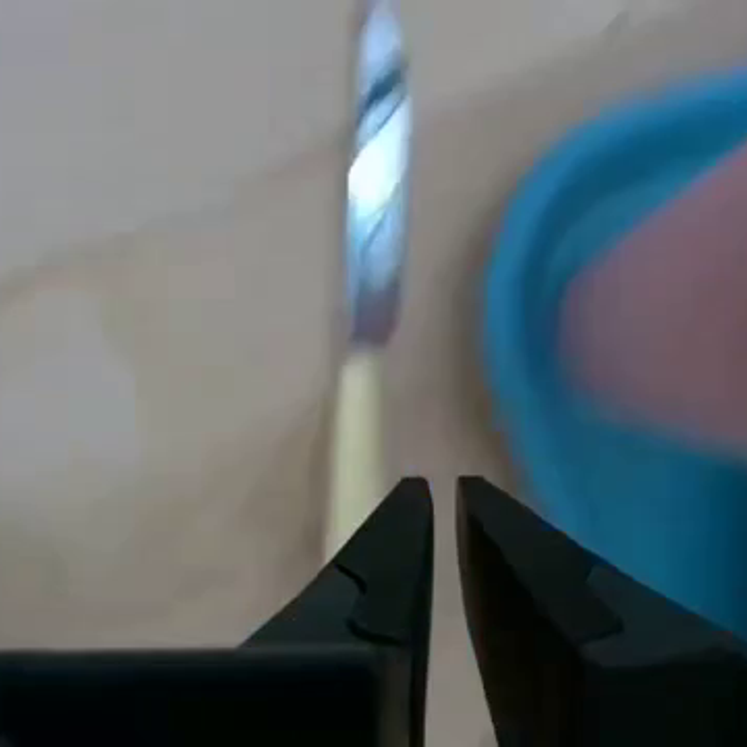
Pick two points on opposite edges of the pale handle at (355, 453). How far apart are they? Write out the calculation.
Physical span ≈ 1.6 cm
Edges: (330, 452), (382, 455)
Span in the image = √((382 − 330)² + (455 − 452)²) = 52 px
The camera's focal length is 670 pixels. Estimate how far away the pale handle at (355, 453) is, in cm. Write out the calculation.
Distance = focal length × physical span / span in the image = 670 × 1.6 / 52 = 20.6 cm
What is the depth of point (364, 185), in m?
0.209
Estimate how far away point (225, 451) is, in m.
0.198
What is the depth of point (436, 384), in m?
0.212
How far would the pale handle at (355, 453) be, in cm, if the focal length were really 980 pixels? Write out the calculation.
Distance = focal length × physical span / span in the image = 980 × 1.6 / 52 = 30.2 cm
